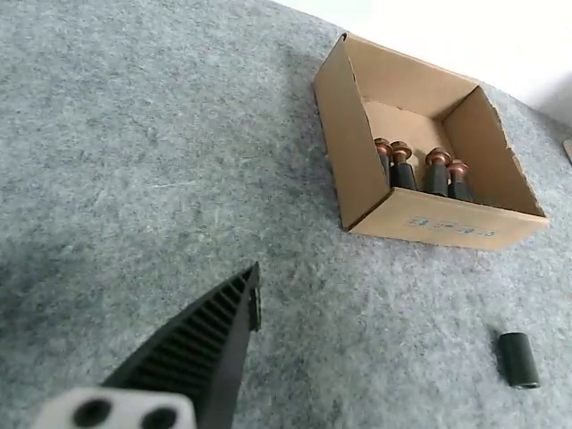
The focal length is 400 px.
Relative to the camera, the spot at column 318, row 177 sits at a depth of 29.3 centimetres.
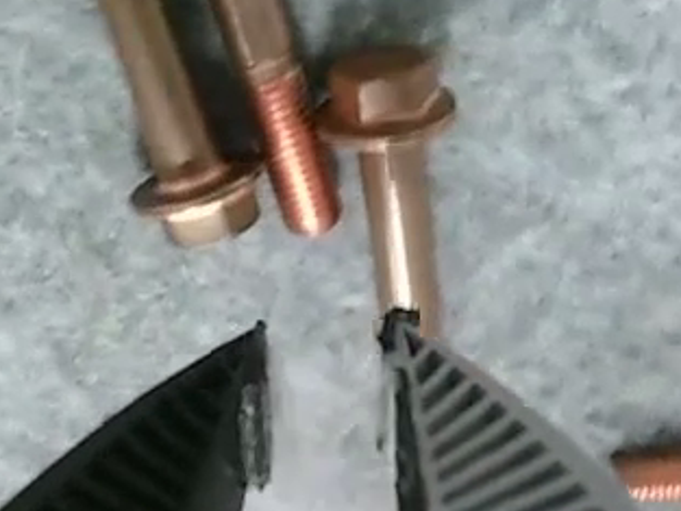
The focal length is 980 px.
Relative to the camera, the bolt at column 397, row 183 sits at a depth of 14.7 centimetres.
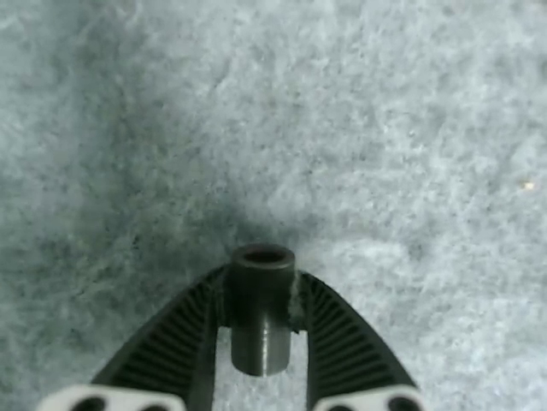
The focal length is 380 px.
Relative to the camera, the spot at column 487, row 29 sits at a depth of 12.9 centimetres.
